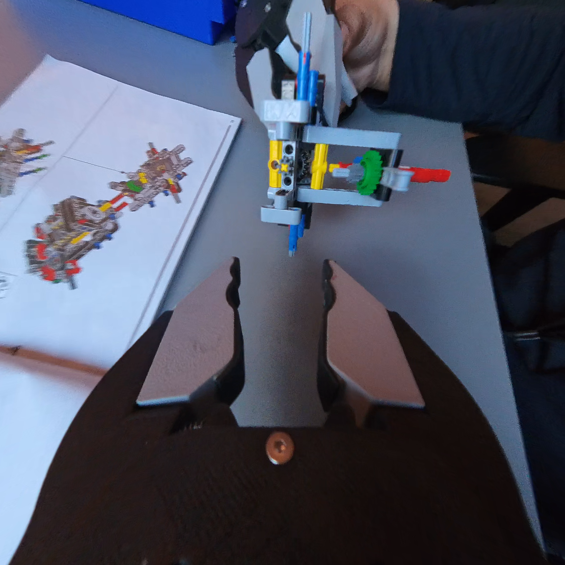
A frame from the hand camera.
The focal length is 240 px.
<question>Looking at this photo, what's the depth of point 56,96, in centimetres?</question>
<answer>21.9</answer>
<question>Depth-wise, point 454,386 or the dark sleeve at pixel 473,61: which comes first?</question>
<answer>point 454,386</answer>
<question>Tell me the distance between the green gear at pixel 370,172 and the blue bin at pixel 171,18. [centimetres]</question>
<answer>33.6</answer>
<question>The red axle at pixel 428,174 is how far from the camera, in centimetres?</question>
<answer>12.5</answer>
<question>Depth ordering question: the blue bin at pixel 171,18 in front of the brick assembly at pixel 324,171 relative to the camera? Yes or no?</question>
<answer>no</answer>
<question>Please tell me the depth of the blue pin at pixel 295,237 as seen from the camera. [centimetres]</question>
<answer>15.7</answer>
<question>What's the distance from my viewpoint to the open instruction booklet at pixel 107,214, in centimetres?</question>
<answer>18.8</answer>
